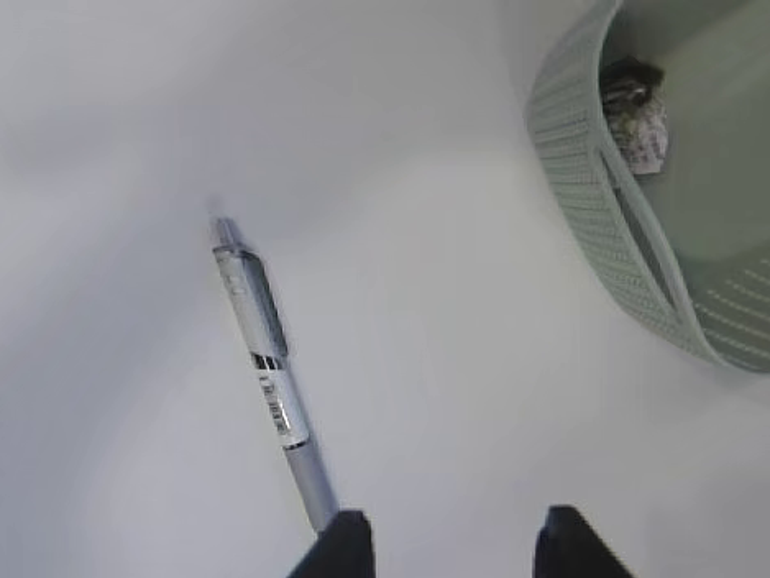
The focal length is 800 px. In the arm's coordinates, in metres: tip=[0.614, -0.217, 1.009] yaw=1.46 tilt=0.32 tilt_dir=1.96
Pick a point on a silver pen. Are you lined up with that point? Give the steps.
Silver pen: pixel (243, 271)
Where the gripper would land: (288, 283)
Gap right in the picture ≈ -0.017 m
Gap up in the picture ≈ 0.007 m
Picture right, in the arm's axes = (cos(yaw), sin(yaw)) = (cos(1.46), sin(1.46)) = (0.111, 0.994)
Picture up, in the arm's axes = (-sin(yaw), cos(yaw)) = (-0.994, 0.111)
Move = gap right · picture right + gap up · picture up = -0.017 · (0.111, 0.994) + 0.007 · (-0.994, 0.111) = (-0.009, -0.016) m
Goal = tip + move = (0.614, -0.217) + (-0.009, -0.016) = (0.605, -0.233) m
Length of the move = √((-0.009)² + (-0.016)²) = 0.018 m
Lined up (within 0.02 m)? 0.018 < 0.02, so yes
